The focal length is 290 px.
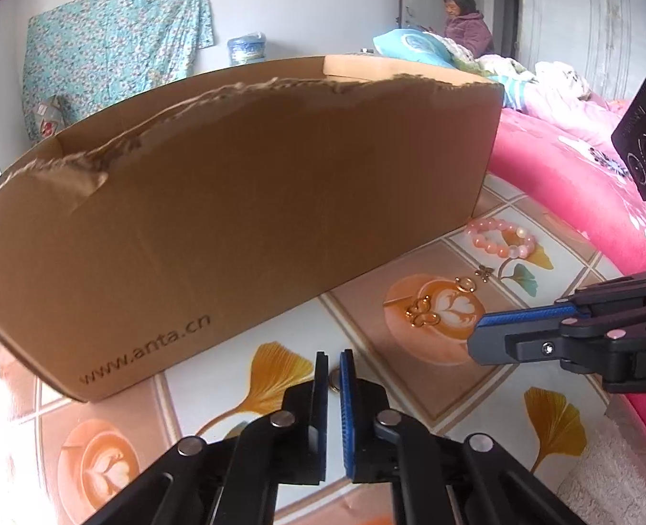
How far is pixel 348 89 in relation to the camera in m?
0.093

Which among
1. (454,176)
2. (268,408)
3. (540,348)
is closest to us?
(540,348)

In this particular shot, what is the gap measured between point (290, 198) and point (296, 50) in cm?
222.3

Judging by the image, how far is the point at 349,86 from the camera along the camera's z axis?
0.093 metres

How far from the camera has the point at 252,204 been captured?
10.3 centimetres

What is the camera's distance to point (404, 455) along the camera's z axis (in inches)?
2.31

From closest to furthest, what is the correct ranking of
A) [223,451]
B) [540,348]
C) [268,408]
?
[223,451] → [540,348] → [268,408]

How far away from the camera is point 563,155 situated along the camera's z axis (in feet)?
0.905

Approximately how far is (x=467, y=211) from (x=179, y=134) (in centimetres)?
19.6

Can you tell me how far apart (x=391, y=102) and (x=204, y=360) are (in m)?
0.145

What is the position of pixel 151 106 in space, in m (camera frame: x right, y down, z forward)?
(-0.162, -0.153, 0.217)

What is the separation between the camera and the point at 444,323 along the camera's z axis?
0.143m

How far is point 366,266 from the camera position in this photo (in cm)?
16.9

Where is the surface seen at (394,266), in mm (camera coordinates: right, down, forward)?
(44, 2, 177)

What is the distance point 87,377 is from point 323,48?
7.812ft

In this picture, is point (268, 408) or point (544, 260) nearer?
point (268, 408)

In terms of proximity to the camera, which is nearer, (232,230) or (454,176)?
(232,230)

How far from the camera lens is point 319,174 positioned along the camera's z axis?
112 millimetres

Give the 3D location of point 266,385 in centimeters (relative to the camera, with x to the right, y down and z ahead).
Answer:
(-2.6, 5.5, 12.2)

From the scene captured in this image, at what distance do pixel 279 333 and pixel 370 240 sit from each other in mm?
68

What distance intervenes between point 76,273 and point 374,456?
0.111 metres

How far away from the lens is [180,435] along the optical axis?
4.00 inches

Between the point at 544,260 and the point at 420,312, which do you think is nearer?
the point at 420,312
